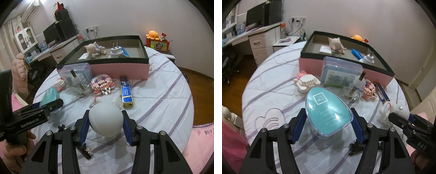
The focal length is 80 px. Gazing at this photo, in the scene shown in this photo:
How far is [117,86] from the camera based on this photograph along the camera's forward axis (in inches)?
7.58

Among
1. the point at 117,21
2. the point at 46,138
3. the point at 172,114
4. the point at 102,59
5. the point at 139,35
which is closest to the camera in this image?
the point at 46,138

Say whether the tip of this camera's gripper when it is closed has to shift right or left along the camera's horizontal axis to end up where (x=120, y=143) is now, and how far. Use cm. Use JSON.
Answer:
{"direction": "right", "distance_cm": 2.2}

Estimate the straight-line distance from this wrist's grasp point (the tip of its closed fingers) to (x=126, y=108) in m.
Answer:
0.044

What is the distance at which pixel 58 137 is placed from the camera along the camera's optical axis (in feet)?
0.205

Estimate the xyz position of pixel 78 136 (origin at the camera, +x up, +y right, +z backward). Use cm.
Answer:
(-4.3, -2.6, -6.7)

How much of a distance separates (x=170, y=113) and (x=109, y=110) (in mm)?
125

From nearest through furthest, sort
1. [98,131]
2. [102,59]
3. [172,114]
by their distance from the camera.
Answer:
[98,131]
[172,114]
[102,59]

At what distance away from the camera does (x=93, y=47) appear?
0.884 ft

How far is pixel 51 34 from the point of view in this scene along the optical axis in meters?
1.055

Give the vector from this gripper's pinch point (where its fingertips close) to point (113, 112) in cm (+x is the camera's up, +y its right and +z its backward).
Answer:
(1.4, 0.8, 4.2)

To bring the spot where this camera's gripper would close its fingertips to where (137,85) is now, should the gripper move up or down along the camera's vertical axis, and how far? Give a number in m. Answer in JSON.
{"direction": "up", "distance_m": 0.050}

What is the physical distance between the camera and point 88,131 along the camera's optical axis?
135 millimetres

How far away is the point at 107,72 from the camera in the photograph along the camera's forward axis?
199 millimetres

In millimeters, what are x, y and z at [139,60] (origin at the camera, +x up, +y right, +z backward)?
(66, 73, -154)

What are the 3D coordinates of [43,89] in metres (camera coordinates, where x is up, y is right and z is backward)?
(0.008, -0.245, -0.261)

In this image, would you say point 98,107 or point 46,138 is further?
point 98,107

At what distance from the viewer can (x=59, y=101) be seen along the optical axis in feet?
0.481

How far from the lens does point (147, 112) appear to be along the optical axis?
5.26 inches

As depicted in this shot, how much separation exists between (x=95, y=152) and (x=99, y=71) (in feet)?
0.581

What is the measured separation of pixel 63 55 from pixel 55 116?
1.119m

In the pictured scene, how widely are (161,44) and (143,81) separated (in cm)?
107.1

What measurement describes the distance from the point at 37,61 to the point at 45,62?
1.240 ft

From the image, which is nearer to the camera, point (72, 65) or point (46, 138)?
point (46, 138)

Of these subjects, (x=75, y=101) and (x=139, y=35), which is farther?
(x=139, y=35)

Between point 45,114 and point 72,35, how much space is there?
141.7 centimetres

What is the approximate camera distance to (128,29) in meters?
0.934
